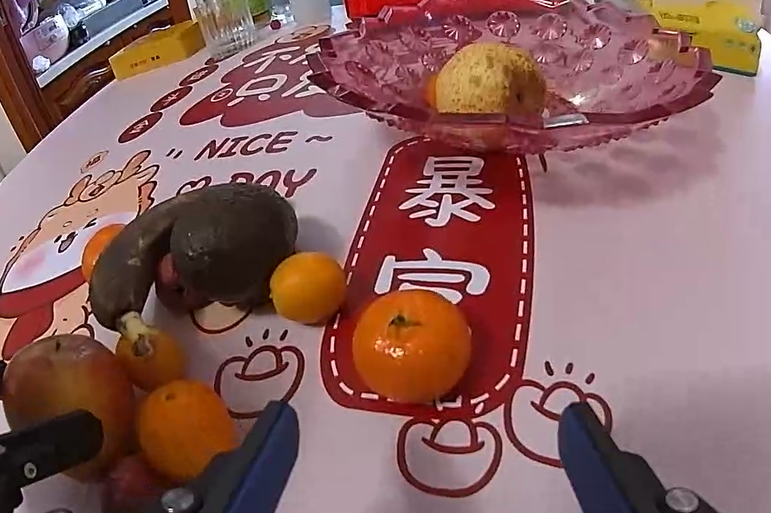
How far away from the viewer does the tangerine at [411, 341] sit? 159 millimeters
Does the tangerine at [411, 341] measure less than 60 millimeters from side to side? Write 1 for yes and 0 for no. 1
